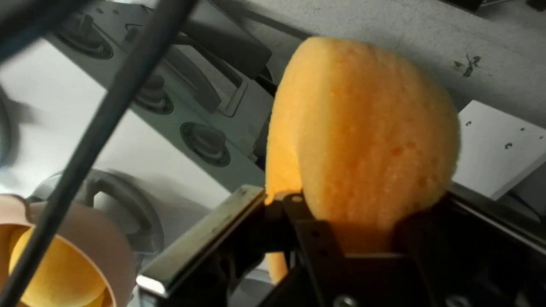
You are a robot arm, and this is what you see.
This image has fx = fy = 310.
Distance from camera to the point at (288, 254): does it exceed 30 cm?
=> no
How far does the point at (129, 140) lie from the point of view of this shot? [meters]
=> 0.27 m
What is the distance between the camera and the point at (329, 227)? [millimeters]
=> 101 mm
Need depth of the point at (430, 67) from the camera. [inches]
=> 41 in
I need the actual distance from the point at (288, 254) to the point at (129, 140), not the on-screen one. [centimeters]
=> 20 cm
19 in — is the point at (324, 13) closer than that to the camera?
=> no
